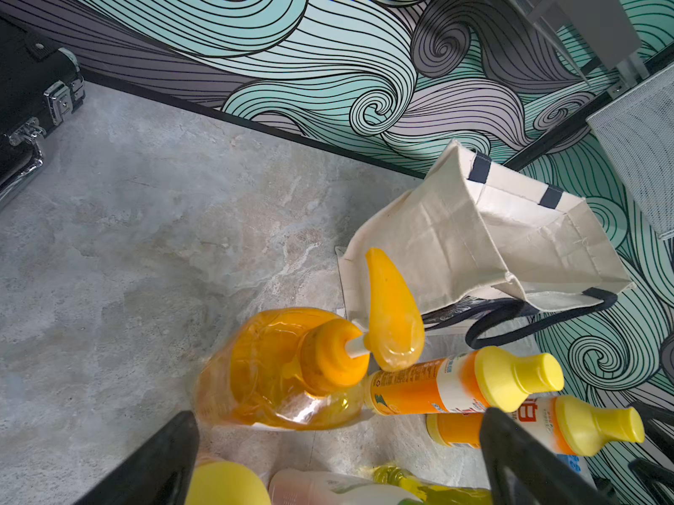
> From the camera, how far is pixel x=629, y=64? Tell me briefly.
56.1 centimeters or so.
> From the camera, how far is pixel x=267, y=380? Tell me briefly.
16.2 centimeters or so.
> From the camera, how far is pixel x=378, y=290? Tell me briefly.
12.8 centimeters or so.
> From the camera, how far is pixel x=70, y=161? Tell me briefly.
32.8 centimeters or so.
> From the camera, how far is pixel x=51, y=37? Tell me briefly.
36.3 centimeters or so.
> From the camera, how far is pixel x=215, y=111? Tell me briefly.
48.6 centimeters or so.
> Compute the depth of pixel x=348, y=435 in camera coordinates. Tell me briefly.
36.3 centimeters or so.
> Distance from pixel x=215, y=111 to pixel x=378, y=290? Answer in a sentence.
I get 48.6 centimeters.
